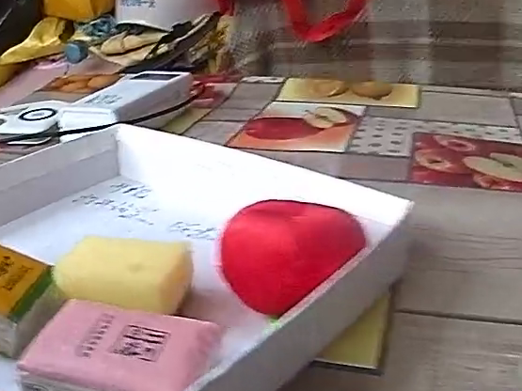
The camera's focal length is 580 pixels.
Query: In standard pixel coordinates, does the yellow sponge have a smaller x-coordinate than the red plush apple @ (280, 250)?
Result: yes
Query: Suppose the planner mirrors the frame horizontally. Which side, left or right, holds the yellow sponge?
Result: right
